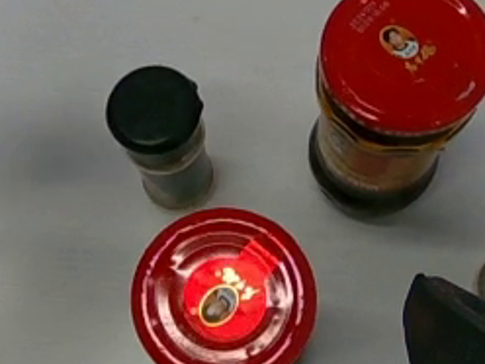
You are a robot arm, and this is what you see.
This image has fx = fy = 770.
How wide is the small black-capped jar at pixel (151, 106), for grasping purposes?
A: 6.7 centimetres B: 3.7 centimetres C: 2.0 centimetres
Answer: B
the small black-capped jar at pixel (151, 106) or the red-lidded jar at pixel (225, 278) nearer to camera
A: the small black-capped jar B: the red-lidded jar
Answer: B
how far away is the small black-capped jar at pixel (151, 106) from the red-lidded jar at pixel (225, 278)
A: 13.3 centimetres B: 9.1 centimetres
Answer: B
